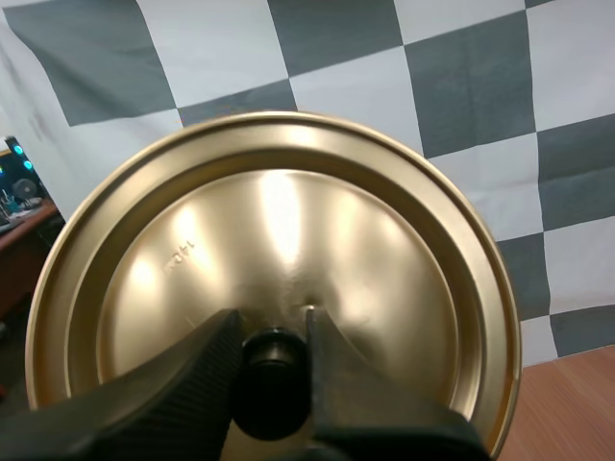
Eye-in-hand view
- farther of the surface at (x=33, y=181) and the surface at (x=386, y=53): surface at (x=33, y=181)
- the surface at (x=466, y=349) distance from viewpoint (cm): 15.0
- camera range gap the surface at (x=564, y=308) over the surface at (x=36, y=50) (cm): 12.5
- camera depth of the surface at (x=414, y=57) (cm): 49.3
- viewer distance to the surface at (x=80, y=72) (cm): 49.4
